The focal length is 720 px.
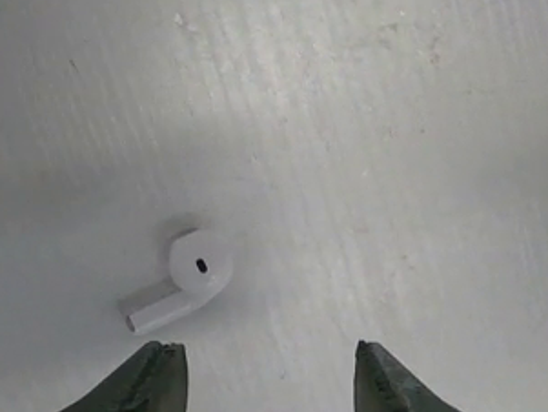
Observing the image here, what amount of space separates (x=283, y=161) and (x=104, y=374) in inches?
2.86

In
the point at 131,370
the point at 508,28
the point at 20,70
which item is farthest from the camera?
the point at 508,28

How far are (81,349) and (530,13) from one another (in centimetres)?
14.7

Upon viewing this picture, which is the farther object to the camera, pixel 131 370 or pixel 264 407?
pixel 264 407

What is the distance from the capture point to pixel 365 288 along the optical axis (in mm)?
197

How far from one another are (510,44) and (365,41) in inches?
1.60

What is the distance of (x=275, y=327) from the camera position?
193 mm

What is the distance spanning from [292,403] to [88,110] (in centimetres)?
9.7

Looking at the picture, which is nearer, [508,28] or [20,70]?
[20,70]

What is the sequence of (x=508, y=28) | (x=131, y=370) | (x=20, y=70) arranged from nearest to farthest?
(x=131, y=370), (x=20, y=70), (x=508, y=28)

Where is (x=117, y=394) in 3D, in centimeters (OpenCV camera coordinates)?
(-2.4, 2.9, 10.7)

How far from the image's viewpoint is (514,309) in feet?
0.685

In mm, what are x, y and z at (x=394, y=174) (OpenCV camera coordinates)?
(32, -8, 192)

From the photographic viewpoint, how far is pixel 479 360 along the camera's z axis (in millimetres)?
210

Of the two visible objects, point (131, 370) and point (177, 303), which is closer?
point (131, 370)

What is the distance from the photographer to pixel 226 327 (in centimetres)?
19.0

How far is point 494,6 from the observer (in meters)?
0.190

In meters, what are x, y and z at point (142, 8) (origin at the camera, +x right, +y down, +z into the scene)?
(-0.031, -0.046, 0.171)

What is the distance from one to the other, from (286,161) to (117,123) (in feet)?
0.142

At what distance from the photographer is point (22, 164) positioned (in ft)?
0.560

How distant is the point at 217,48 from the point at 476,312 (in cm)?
10.4

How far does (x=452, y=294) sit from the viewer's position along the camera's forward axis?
0.203 m

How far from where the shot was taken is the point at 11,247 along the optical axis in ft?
0.569
